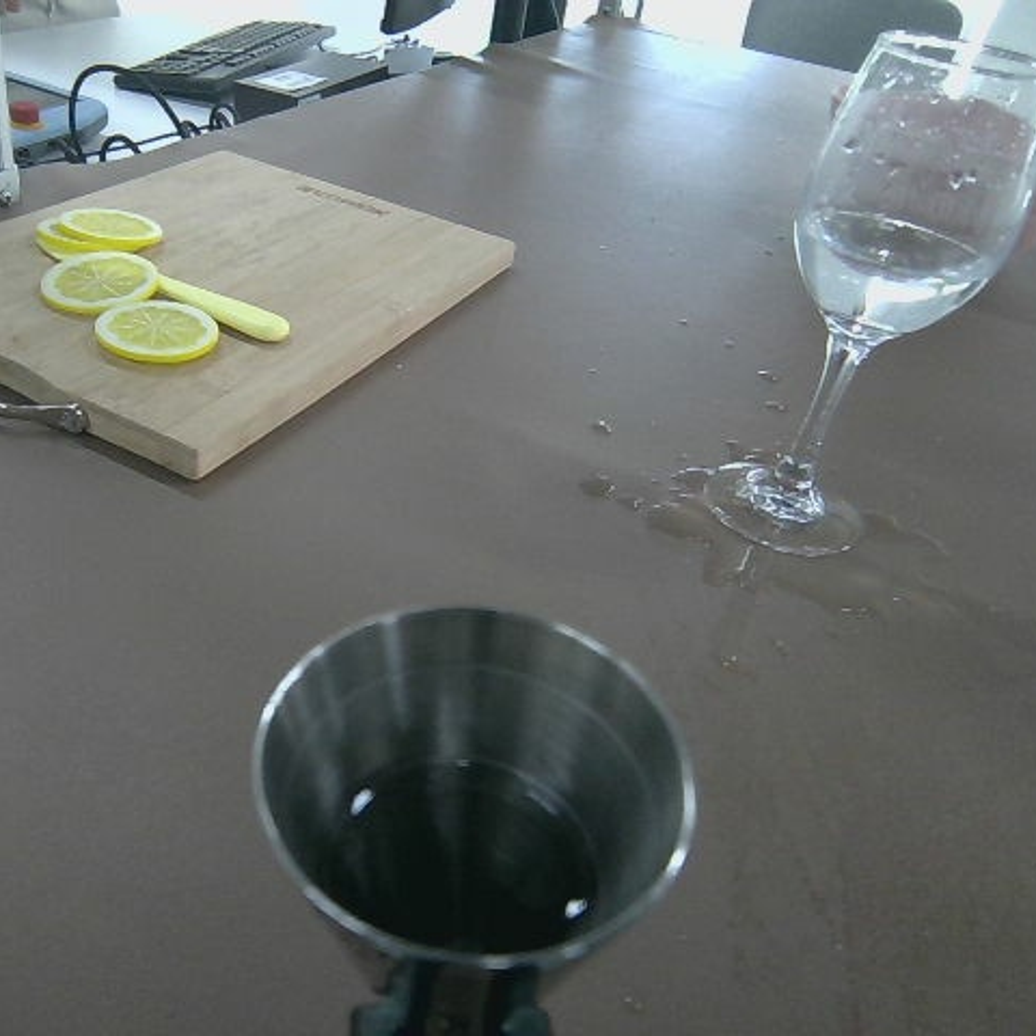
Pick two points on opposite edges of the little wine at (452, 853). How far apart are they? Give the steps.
Actual size ~ 4.8 cm
Edge pixels: (335, 834), (597, 878)
Size in the image = sqrt((597 - 335)**2 + (878 - 834)**2) = 266 px
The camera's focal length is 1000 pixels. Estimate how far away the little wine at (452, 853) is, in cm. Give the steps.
Depth = focal length * actual size / size in the image = 1000 * 4.8 / 266 = 18.0 cm
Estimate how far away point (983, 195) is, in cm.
33.8
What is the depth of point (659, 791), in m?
0.163
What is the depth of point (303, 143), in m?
0.822
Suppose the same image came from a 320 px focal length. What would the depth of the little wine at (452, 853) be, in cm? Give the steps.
Depth = focal length * actual size / size in the image = 320 * 4.8 / 266 = 5.8 cm
